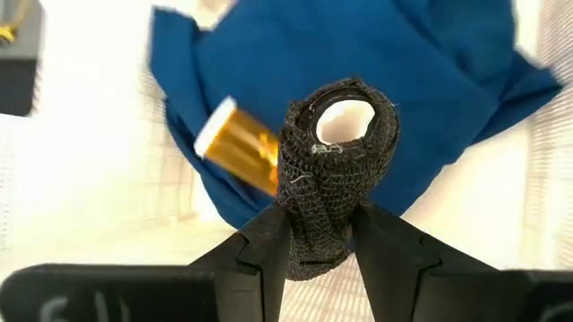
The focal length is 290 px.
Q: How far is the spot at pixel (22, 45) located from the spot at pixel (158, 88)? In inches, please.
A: Approximately 4.2 inches.
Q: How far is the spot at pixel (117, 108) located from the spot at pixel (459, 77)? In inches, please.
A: Approximately 10.6 inches.
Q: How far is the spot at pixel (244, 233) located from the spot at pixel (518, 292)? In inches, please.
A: Approximately 2.3 inches.
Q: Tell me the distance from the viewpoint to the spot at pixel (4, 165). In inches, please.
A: About 7.1 inches.
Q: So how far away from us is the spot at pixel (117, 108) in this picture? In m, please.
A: Maybe 0.244 metres.
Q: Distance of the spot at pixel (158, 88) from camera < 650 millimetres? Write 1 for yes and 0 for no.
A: 1
